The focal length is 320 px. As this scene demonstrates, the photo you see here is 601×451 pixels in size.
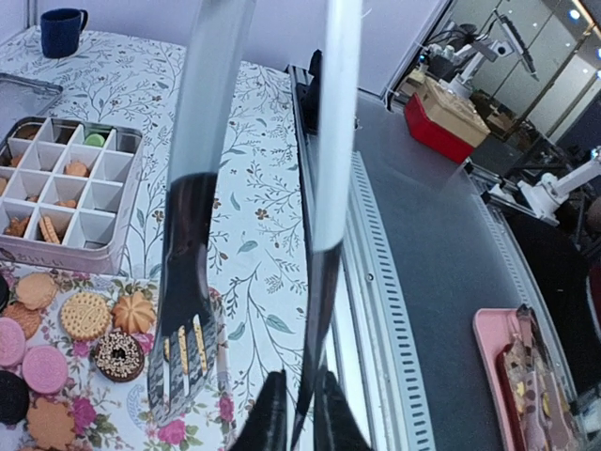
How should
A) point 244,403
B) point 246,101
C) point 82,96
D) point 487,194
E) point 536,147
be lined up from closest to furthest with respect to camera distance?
point 244,403 < point 82,96 < point 246,101 < point 487,194 < point 536,147

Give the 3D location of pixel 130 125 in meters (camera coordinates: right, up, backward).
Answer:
(-0.251, 0.145, -0.425)

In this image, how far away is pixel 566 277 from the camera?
0.692m

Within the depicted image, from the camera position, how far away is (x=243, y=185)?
0.433 meters

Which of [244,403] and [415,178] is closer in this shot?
[244,403]

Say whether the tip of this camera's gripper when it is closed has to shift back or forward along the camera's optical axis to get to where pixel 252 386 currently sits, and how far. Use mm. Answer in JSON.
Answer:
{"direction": "forward", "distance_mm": 178}

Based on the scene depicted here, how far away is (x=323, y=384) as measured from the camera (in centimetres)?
7.5

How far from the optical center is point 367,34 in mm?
709

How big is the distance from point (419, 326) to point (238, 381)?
0.247m

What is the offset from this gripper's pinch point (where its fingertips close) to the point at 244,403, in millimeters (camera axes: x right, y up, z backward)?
(-48, -115, -166)

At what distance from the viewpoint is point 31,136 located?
295 mm

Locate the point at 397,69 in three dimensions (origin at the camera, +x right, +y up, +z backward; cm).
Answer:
(28.0, 42.3, -79.6)

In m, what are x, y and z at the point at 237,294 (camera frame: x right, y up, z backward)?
(-0.063, -0.077, -0.329)

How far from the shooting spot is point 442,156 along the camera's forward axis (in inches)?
30.58

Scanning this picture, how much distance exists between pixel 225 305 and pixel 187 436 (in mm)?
138

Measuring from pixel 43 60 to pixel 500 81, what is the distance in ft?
16.389

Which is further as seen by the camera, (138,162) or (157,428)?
(138,162)

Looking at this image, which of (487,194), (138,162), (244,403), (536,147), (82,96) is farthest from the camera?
(536,147)

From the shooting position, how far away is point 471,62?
1.132 metres

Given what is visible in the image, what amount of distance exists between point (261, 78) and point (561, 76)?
499.8 centimetres

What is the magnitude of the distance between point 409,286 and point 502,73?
15.429 feet

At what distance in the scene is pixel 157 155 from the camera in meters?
0.408

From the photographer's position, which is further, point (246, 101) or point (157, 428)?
point (246, 101)

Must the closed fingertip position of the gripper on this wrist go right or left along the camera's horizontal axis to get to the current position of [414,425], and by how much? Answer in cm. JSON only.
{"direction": "right", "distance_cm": 13.2}

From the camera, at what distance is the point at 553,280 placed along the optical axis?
0.642 m

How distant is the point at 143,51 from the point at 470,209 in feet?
2.666

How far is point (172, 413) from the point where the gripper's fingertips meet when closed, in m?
0.202
